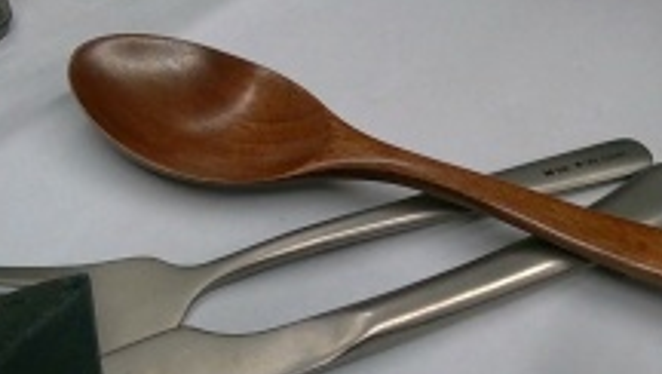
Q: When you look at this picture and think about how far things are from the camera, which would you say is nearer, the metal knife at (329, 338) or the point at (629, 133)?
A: the metal knife at (329, 338)
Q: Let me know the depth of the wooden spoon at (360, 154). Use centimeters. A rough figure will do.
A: 16 centimetres
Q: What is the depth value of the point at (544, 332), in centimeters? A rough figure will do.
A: 15 centimetres
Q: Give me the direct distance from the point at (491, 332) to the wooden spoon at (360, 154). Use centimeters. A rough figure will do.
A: 5 centimetres
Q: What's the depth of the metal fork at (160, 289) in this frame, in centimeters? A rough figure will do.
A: 14 centimetres
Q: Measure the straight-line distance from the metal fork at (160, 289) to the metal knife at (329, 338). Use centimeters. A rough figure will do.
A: 4 centimetres
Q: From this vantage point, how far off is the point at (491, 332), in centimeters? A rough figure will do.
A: 14 centimetres
